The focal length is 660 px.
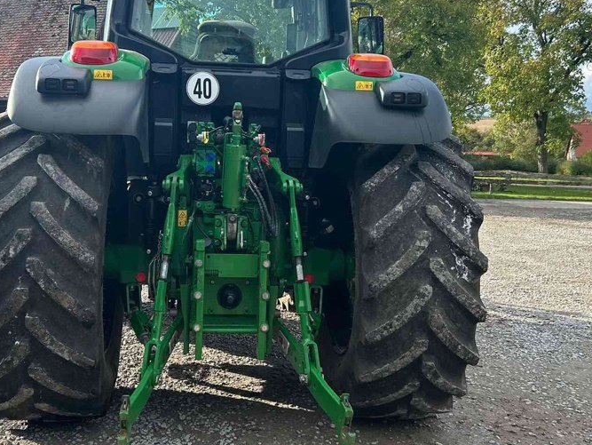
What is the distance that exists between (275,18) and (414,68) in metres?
18.0

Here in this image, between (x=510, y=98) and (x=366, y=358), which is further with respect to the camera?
(x=510, y=98)

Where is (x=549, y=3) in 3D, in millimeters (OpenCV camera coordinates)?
(12130, -10484, 31789)

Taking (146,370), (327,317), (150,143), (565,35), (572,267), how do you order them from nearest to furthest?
(146,370), (150,143), (327,317), (572,267), (565,35)

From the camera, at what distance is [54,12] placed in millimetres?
23578

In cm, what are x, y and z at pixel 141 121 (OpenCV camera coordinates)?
(-72, -47, 299)

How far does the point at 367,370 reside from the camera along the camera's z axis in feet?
9.72

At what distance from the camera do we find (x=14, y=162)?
2782mm

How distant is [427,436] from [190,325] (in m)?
1.25

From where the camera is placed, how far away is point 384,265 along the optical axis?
2912 mm

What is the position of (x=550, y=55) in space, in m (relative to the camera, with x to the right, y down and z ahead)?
(11.72, -7.72, 30.70)

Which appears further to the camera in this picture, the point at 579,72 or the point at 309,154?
the point at 579,72

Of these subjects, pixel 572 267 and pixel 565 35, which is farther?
pixel 565 35

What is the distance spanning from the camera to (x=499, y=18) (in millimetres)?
32142

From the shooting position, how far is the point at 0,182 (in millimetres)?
2764

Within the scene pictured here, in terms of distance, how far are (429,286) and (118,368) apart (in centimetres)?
193

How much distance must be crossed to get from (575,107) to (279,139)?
31.8 metres

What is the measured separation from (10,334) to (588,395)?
3.25m

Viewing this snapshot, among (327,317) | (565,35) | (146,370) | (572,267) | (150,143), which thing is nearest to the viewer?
(146,370)

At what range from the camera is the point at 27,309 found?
2636 mm

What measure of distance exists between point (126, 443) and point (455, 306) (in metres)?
1.51

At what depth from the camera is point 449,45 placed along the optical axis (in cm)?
2114

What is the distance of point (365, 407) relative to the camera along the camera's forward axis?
3049 mm
